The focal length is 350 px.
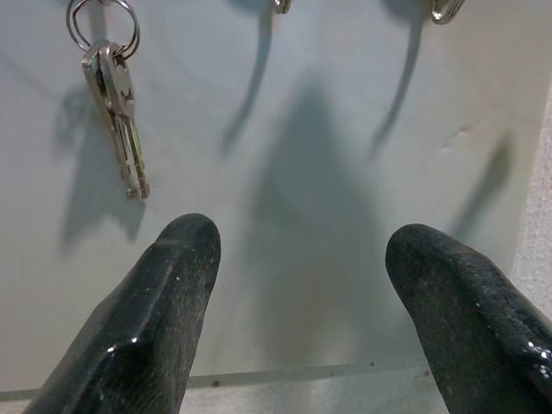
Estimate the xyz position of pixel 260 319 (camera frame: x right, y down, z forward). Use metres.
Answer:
(-0.009, 0.057, 0.172)

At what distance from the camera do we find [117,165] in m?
0.143

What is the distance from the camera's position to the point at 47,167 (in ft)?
0.461

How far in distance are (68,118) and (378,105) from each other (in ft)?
0.411

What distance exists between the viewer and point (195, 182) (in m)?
0.149

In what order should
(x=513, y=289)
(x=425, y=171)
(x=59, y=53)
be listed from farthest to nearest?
(x=425, y=171), (x=59, y=53), (x=513, y=289)

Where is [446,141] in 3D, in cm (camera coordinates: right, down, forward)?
(7.5, -2.8, 15.8)

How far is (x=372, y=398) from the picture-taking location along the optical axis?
198 millimetres

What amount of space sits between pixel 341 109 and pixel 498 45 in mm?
72

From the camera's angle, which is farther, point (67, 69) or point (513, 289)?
point (67, 69)

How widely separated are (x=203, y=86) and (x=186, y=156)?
0.029 metres

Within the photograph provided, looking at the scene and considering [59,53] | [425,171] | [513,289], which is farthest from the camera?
[425,171]

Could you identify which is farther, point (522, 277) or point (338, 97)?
point (522, 277)

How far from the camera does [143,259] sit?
7.5cm

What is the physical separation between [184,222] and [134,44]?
0.080 metres

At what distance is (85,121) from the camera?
0.452 feet

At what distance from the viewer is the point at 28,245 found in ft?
0.485

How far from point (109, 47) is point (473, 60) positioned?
14.5 cm

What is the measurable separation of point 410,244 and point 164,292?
2.39 inches

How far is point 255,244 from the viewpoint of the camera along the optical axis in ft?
0.525

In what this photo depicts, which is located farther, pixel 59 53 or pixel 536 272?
pixel 536 272

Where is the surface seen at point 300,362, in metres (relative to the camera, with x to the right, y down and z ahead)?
(0.011, 0.083, 0.184)

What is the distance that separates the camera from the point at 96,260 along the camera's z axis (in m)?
0.153
